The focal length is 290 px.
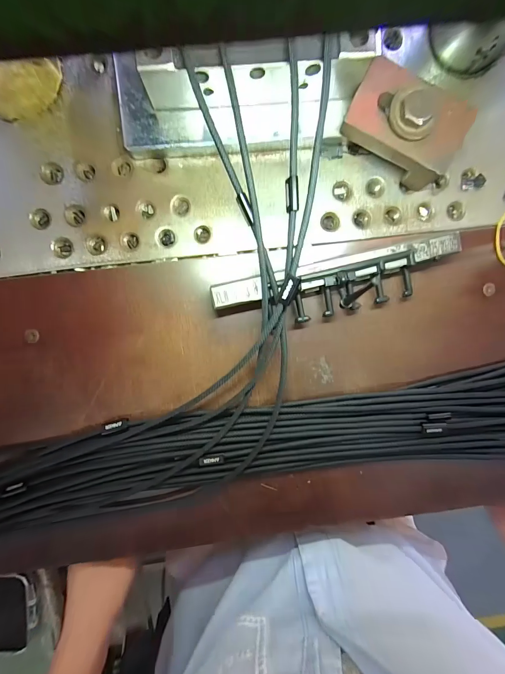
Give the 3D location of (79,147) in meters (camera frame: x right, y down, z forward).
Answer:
(-0.121, -0.133, 0.204)

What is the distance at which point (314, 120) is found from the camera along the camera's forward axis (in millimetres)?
219

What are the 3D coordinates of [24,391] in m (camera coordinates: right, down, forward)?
(-0.172, 0.041, 0.219)

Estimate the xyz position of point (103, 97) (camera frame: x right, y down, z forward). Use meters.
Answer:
(-0.103, -0.165, 0.201)

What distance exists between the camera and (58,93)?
0.198m

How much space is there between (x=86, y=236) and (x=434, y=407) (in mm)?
292

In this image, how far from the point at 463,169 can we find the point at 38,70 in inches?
11.68

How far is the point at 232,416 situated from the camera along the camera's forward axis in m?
0.213

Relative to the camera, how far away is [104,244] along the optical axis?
0.693 ft

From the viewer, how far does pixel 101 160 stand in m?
0.206

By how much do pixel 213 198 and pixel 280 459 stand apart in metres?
0.203

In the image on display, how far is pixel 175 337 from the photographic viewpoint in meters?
0.219

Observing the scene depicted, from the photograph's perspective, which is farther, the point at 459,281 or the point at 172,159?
the point at 459,281

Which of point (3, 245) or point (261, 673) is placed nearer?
point (261, 673)

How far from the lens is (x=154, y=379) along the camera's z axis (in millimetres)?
223

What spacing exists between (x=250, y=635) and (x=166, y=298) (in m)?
0.251

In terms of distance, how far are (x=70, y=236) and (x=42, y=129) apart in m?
0.074

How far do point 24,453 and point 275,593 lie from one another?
22.9 centimetres

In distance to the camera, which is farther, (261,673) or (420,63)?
(420,63)

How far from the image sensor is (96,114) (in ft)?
0.661

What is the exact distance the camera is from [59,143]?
202mm
